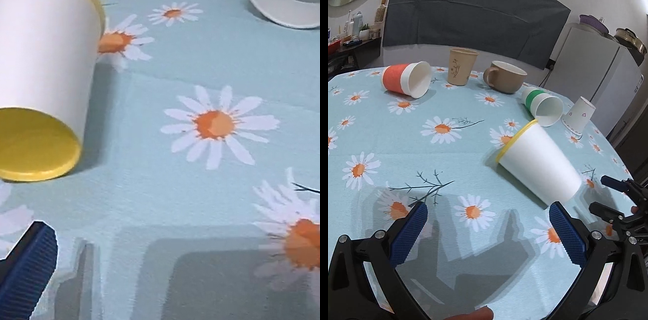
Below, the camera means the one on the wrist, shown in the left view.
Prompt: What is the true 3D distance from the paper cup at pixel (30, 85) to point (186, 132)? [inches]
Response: 3.0

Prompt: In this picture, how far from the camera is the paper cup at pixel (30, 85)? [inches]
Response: 5.6

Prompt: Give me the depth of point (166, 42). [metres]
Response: 0.231

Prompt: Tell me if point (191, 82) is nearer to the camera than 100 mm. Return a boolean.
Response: False

